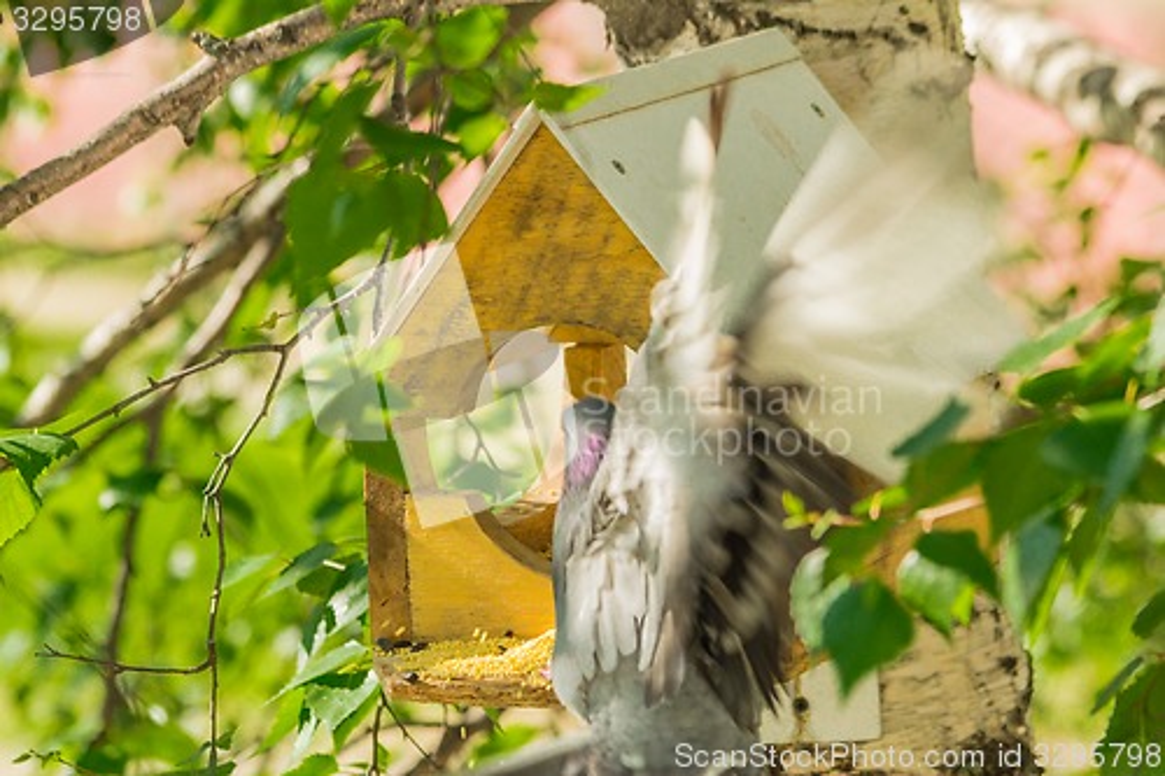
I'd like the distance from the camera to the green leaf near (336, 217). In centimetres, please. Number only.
121.1

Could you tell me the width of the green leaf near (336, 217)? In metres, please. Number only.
0.040

